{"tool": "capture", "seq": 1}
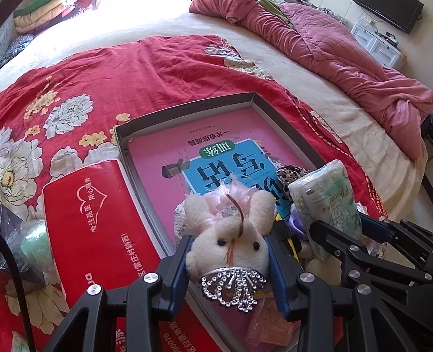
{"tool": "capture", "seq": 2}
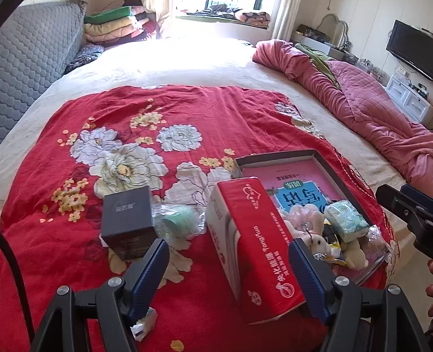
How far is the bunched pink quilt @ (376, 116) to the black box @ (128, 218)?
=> 0.929 metres.
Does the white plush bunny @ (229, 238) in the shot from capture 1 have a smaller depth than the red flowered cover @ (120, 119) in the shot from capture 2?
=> Yes.
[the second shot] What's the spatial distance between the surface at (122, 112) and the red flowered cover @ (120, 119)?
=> 0.028 metres.
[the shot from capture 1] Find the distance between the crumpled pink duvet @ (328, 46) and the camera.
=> 0.489 metres.
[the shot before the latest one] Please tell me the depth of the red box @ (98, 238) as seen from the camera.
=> 0.097 metres.
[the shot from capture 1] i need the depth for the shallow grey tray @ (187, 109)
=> 0.262 metres.
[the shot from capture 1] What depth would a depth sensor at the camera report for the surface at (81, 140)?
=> 0.231 metres.
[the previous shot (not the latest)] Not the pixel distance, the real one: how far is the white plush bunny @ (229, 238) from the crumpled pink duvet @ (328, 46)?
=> 0.732 metres.
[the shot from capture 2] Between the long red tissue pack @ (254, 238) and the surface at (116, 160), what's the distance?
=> 0.329 metres.
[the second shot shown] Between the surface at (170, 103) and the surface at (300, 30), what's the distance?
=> 3.185 metres.
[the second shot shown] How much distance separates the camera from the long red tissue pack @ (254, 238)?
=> 0.206 metres.
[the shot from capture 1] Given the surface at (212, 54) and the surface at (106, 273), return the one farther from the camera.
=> The surface at (212, 54).
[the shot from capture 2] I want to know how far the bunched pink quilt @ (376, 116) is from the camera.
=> 0.604 metres.
